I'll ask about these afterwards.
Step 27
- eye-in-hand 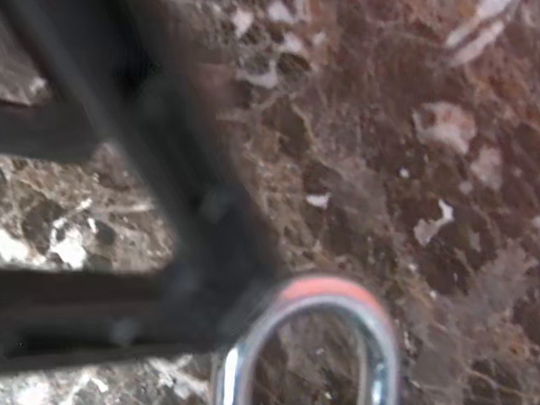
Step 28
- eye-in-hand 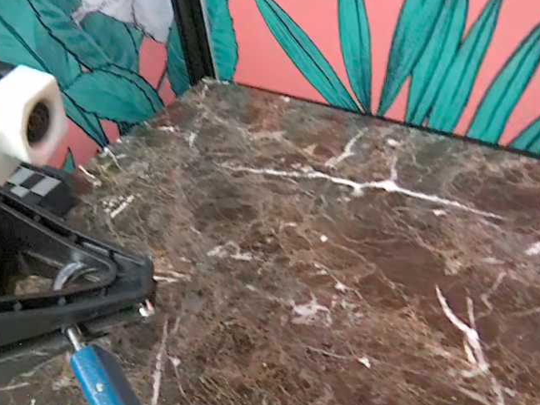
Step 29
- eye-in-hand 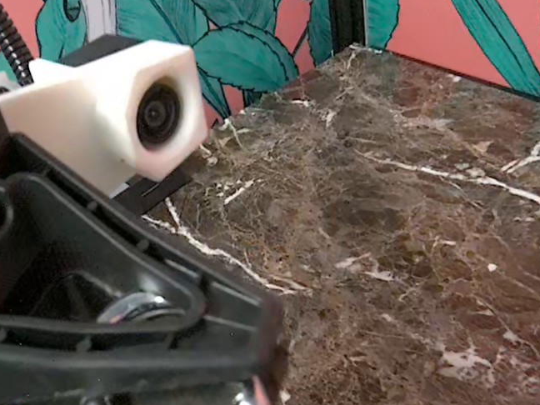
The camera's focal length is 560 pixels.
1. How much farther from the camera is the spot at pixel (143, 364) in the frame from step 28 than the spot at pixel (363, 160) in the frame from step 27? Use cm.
26.6 centimetres
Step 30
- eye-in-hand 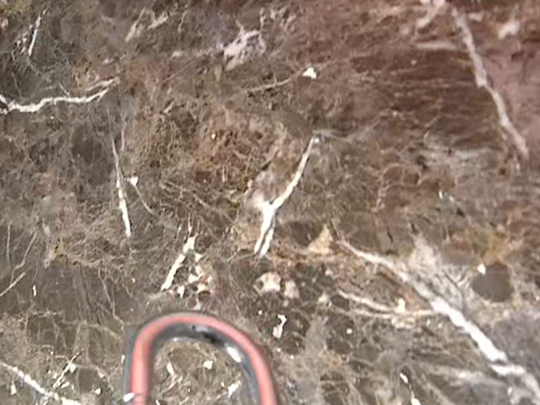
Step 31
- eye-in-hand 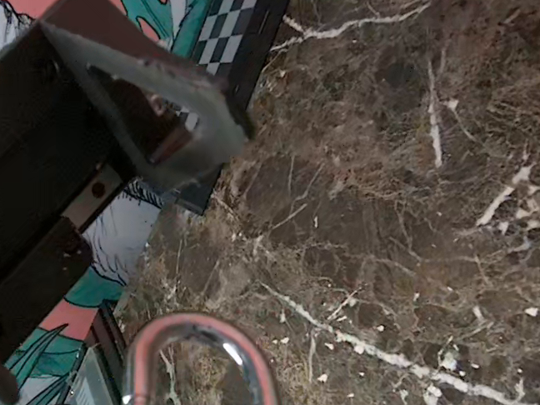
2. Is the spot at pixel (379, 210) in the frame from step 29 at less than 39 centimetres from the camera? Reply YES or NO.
NO
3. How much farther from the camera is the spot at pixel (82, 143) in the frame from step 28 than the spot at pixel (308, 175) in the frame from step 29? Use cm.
19.0 centimetres
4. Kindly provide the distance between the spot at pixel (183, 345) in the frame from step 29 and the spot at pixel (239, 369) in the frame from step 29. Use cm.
1.0 centimetres
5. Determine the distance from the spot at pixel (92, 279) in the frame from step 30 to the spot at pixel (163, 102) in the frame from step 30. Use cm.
13.5 centimetres
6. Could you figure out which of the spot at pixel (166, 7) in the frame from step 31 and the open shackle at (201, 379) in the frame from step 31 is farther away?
the spot at pixel (166, 7) in the frame from step 31
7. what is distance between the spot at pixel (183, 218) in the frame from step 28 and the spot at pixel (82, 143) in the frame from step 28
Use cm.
26.7 centimetres
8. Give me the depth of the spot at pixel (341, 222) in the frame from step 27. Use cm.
16.7 centimetres
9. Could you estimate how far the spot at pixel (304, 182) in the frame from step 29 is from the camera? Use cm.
57.1 centimetres
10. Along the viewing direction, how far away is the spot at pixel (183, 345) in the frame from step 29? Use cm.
9.3 centimetres
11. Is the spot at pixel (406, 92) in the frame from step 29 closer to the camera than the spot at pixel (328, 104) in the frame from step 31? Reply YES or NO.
NO
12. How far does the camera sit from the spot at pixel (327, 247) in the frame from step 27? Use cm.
16.4 centimetres
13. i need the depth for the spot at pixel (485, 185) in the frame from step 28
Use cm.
55.2 centimetres
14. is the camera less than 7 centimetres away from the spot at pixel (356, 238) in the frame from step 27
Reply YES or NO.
NO
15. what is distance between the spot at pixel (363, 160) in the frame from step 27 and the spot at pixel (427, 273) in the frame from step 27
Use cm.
3.4 centimetres
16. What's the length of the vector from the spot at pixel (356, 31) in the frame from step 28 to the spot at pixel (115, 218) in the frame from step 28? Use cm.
32.2 centimetres
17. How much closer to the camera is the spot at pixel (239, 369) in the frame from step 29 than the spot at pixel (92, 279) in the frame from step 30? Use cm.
31.6 centimetres
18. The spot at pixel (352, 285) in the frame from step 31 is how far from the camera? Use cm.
43.8 centimetres
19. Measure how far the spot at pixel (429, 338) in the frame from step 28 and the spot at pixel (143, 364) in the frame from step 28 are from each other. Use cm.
21.3 centimetres
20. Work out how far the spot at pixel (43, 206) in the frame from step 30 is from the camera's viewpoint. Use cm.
46.4 centimetres
